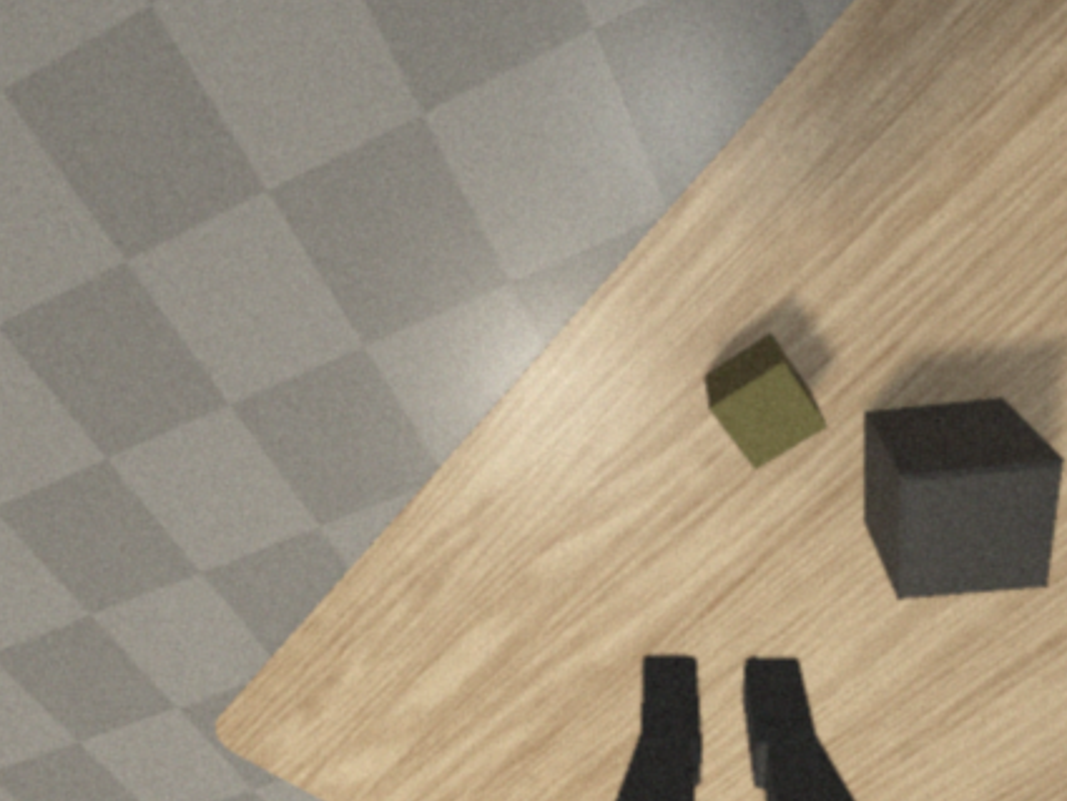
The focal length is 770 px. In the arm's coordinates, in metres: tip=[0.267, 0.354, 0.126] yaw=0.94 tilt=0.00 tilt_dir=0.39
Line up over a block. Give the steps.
Block: at (761, 403)
Spot straight below the gripper: (690, 394)
Error right in the picture ≈ 0.020 m
Error up in the picture ≈ 0.008 m
Picture right, in the arm's axes = (cos(yaw), sin(yaw)) = (cos(0.94), sin(0.94)) = (0.590, 0.808)
Picture up, in the arm's axes = (-sin(yaw), cos(yaw)) = (-0.808, 0.590)
Move = error right × picture right + error up × picture up = 0.020 × (0.590, 0.808) + 0.008 × (-0.808, 0.590) = (0.005, 0.021) m
New position = tip + move = (0.267, 0.354) + (0.005, 0.021) = (0.272, 0.375) m
Length of the move = √(0.005² + 0.021²) = 0.022 m
Lined up before moving (within 0.02 m)? 0.022 ≥ 0.02, so no
